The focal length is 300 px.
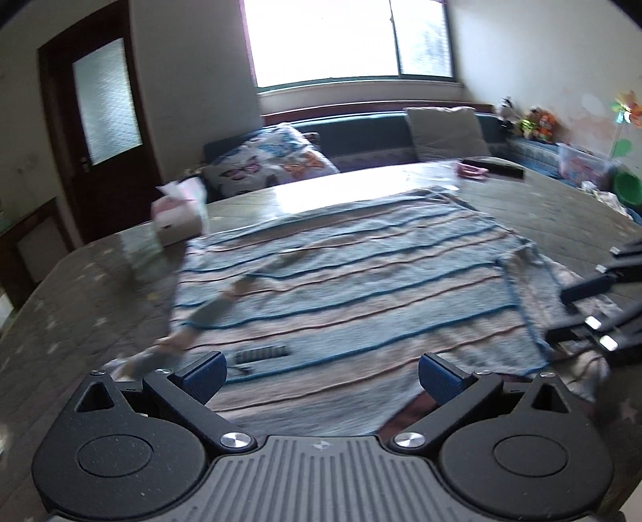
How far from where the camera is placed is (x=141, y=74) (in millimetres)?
1341

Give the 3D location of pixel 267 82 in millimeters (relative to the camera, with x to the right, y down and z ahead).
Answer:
(-501, -1778, 2189)

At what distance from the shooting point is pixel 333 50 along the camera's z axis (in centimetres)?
213.6

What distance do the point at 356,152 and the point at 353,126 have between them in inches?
7.11

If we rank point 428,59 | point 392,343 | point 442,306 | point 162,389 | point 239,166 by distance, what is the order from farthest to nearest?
point 428,59, point 239,166, point 442,306, point 392,343, point 162,389

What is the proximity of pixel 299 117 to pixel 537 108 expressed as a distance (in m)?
1.895

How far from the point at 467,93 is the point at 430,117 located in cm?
127.1

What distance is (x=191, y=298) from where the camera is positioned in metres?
0.291

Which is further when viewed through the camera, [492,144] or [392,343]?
[492,144]

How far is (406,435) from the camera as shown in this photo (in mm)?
62

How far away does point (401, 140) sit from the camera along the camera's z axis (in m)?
1.840

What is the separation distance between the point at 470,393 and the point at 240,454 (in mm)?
66

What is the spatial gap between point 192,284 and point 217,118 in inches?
71.83

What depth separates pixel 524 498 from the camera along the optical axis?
3.4 cm

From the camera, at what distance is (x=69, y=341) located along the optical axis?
0.260 metres

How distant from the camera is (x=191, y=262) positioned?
1.132 ft

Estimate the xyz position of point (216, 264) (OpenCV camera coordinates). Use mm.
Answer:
(-131, -21, 351)

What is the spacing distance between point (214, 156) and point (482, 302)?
6.074 ft

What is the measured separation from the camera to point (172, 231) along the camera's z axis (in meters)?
0.428

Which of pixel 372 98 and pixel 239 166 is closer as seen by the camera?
pixel 239 166

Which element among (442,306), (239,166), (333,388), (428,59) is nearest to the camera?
(333,388)

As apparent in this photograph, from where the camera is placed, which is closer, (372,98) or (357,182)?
(357,182)

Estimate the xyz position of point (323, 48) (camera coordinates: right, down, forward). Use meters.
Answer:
(-0.002, -2.132, 2.110)
